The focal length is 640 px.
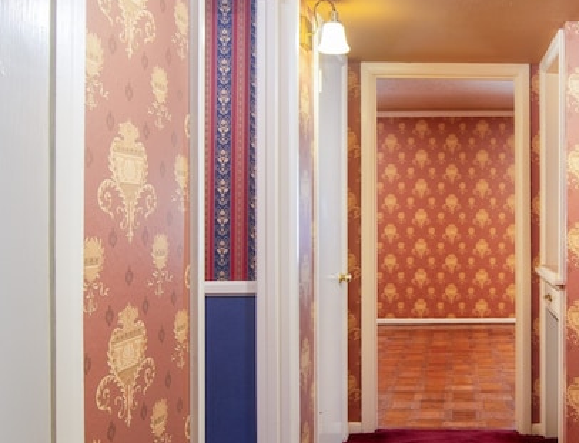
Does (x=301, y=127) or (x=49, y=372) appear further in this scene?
(x=301, y=127)

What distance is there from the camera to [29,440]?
80 cm

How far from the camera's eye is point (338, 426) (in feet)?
11.4

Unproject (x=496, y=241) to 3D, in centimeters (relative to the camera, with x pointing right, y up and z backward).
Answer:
(214, -21, -648)

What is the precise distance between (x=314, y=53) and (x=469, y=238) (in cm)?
422

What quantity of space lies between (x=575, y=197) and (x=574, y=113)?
0.39 metres

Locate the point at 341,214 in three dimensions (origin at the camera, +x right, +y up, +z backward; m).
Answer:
(0.28, 0.04, -3.47)

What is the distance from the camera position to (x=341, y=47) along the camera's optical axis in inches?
98.5

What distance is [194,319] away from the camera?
138cm

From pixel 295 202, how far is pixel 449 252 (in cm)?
443

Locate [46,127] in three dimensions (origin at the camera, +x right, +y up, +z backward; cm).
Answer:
(-30, 12, -82)

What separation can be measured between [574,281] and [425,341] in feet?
10.8

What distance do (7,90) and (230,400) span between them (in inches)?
81.7

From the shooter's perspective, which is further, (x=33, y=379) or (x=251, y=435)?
(x=251, y=435)

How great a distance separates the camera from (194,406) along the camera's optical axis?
1395mm

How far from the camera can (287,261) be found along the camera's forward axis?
7.87 feet

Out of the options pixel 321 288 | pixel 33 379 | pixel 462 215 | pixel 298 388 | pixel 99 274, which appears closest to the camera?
pixel 33 379

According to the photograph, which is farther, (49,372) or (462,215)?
(462,215)

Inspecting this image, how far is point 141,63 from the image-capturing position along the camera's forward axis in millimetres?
1139

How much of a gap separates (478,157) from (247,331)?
15.1 ft

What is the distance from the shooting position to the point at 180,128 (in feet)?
4.30

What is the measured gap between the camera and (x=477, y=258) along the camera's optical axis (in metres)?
6.51

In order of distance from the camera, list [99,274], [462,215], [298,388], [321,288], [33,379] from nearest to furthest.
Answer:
[33,379], [99,274], [298,388], [321,288], [462,215]
